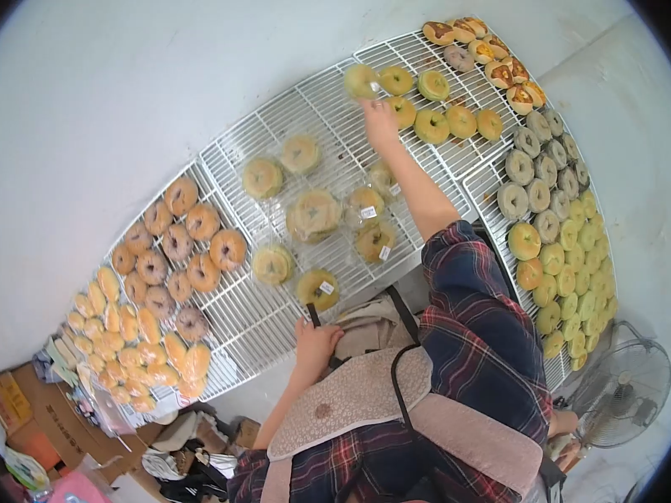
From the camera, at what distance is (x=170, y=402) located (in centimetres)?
65.2

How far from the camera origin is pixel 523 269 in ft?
1.964

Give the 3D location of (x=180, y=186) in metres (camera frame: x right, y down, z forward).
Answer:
(-0.410, -0.176, 0.581)

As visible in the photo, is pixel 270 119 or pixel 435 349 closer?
pixel 435 349

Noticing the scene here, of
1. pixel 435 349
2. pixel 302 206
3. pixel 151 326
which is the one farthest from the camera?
pixel 151 326

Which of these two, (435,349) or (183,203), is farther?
(183,203)

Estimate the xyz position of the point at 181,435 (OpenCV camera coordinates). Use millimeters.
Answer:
(-891, 1084, 1018)

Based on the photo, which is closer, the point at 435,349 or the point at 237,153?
the point at 435,349

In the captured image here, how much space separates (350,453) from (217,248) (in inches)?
20.87

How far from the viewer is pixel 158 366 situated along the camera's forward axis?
0.602 metres

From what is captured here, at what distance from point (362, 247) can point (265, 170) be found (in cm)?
29.3

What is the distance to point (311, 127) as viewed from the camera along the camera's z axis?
60.7 cm

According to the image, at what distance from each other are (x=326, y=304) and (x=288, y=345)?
0.166 metres

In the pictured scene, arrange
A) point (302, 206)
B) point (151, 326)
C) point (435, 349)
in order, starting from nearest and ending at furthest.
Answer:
1. point (435, 349)
2. point (302, 206)
3. point (151, 326)

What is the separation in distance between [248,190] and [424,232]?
0.408 m

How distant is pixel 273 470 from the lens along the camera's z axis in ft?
0.712

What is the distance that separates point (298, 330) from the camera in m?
0.505

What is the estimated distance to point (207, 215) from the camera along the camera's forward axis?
57.7 centimetres

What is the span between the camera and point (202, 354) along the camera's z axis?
1.983ft

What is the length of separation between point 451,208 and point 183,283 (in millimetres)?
641

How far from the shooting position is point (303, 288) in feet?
1.915

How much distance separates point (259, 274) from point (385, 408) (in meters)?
0.435

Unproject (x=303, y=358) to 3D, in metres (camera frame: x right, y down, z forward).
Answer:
(-0.058, 0.197, 0.446)
